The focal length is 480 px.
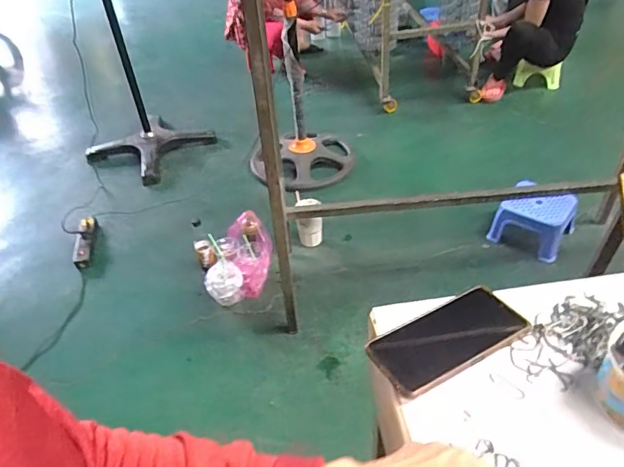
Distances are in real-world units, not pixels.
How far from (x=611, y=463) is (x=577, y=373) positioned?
0.089 meters

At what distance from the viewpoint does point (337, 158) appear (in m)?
2.259

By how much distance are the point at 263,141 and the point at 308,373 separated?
73.4 cm

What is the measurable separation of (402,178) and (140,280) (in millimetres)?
1255

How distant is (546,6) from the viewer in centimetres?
222.9

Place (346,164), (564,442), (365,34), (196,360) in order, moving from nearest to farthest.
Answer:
(564,442) → (196,360) → (346,164) → (365,34)

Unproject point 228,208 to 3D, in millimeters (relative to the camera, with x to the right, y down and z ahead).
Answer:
(-361, -106, 2095)

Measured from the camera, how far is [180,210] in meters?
2.093

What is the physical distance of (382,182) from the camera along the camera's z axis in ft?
7.552

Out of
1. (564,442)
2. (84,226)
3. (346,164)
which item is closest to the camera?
(564,442)

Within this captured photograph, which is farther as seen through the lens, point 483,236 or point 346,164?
point 346,164

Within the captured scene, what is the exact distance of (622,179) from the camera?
99.2cm

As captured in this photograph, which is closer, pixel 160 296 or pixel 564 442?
pixel 564 442

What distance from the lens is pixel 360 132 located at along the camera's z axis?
250.1 centimetres

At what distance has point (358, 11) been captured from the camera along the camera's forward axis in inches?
103.37

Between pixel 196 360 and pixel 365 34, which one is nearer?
pixel 196 360

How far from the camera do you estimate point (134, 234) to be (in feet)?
6.372

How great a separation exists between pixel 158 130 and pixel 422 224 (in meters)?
1.430

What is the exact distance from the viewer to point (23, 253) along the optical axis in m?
1.968

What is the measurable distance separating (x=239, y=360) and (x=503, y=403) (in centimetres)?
113.6

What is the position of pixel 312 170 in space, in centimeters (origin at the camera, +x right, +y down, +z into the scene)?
(0.2, -28.6, 221.2)

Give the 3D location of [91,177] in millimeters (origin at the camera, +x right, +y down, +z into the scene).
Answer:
(-1048, -265, 2302)

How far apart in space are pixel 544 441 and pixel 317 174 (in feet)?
5.948
